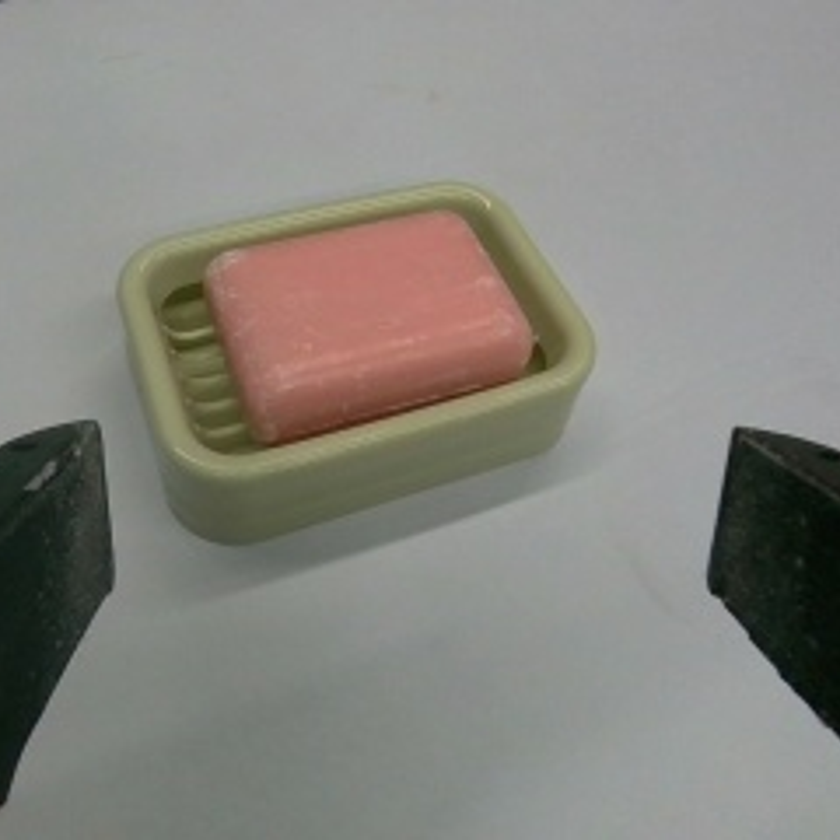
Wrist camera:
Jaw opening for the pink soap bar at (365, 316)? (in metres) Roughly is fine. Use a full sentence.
Edge to edge, the pink soap bar at (365, 316) spans 0.07 metres.
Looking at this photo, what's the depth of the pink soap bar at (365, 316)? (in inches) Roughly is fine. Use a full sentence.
Seen from the camera, the pink soap bar at (365, 316) lies at a depth of 8 inches.
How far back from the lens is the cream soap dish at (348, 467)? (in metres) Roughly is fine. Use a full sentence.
Relative to the camera, the cream soap dish at (348, 467) sits at a depth of 0.19 metres.
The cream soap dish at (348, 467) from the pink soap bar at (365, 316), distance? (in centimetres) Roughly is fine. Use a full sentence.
From the cream soap dish at (348, 467) to the pink soap bar at (365, 316) it is 4 centimetres.
